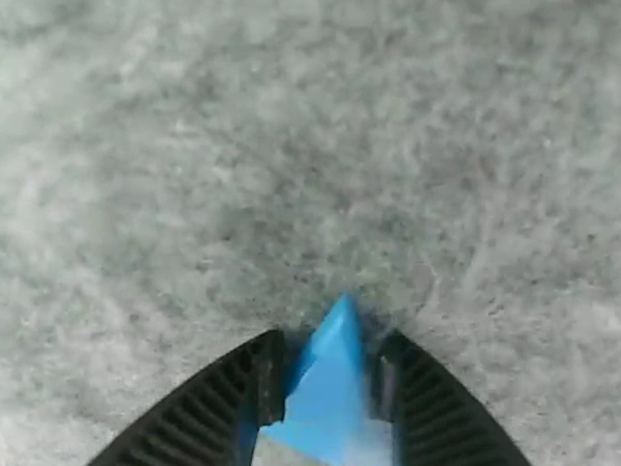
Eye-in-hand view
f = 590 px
[request] Quick sanity check: the light blue triangle at (342, 405) more than 3 inches out from the camera? Return a boolean.
[reply] True
[request] Quick sanity check: point (135, 162) more than 3 inches out from the camera? Return a boolean.
[reply] True
[request] Quick sanity check: point (133, 77) more than 9 inches out from the camera? Return a boolean.
[reply] False
[request] Quick sanity check: point (302, 9) more than 6 inches out from the camera? Return a boolean.
[reply] False
[request] Quick sanity check: point (464, 118) more than 2 inches out from the camera? Return a boolean.
[reply] True
[request] Quick sanity check: point (564, 378) more than 6.9 inches out from the camera? Return a boolean.
[reply] False
